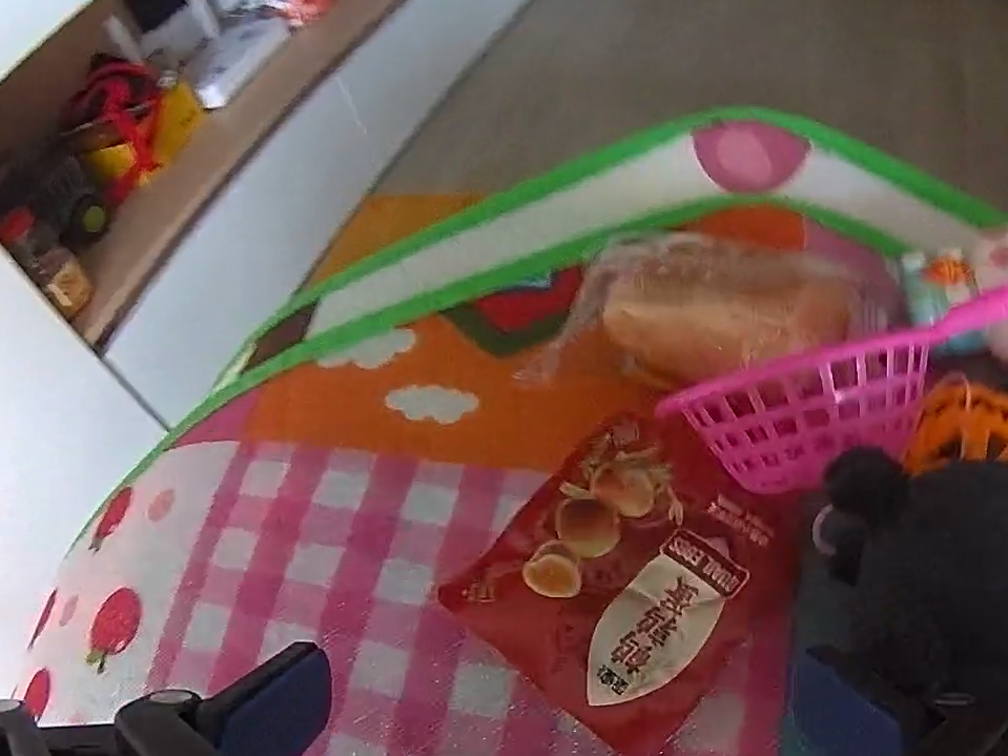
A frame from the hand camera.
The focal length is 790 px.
Input: How wide is the red snack packet at (637, 566) from the gripper's point of view, in cm?
Output: 7.5
Input: Give me the direct distance from the red snack packet at (637, 566) to the pink toy basket scoop at (783, 419). Use cm.
Output: 5.2
